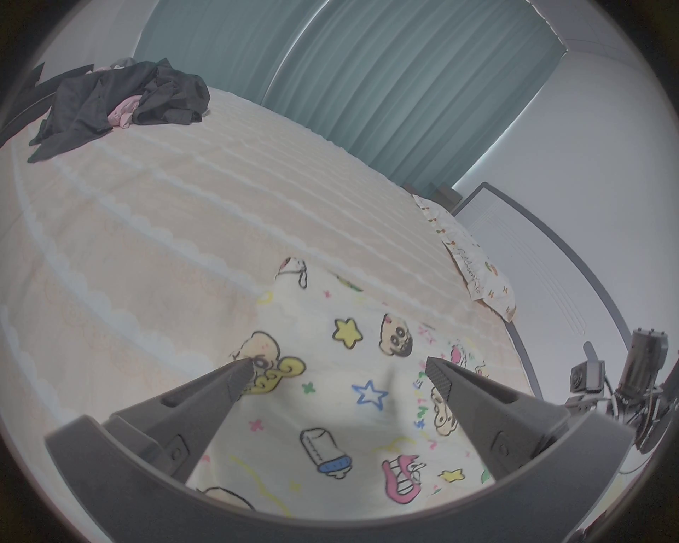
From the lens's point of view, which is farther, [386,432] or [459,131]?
[459,131]

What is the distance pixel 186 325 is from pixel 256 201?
0.576 ft

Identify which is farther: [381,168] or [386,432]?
[381,168]

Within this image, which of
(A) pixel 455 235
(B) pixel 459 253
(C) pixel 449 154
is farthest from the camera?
(C) pixel 449 154

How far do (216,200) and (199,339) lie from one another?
0.158 m

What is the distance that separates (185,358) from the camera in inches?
3.34

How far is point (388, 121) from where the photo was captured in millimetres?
1071

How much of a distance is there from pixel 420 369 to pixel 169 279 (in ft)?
0.701

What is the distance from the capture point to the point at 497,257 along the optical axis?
2.636 ft

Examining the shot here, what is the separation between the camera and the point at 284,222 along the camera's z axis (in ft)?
0.722

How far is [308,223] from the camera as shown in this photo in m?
0.248

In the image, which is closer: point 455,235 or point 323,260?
point 323,260

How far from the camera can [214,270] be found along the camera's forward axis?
13.2cm

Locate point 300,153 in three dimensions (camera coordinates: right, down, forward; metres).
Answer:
(-0.108, -0.337, 0.464)

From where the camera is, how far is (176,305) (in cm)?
9.9

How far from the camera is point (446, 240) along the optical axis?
69.3cm

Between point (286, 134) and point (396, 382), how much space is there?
0.763 meters

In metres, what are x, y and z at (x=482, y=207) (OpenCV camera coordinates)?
(0.975, -0.435, 1.003)

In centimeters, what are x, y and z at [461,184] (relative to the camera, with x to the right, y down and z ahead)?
(103.7, -73.3, 127.8)

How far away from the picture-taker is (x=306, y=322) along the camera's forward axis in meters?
0.113

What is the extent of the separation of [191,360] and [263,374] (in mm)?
48

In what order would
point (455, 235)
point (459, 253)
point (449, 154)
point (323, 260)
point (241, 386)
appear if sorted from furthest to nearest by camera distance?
point (449, 154), point (455, 235), point (459, 253), point (323, 260), point (241, 386)

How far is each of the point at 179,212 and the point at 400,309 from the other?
283 mm
